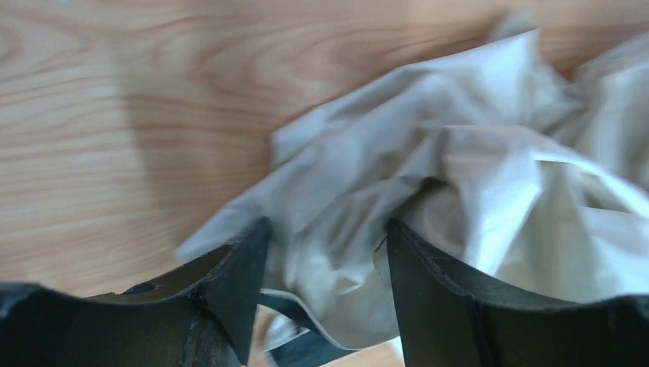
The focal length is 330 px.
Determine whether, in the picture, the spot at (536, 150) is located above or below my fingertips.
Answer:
Above.
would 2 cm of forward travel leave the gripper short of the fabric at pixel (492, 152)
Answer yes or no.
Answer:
No.
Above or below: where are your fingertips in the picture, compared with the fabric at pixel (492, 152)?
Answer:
Below.
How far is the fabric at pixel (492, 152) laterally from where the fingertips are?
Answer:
63 mm right.
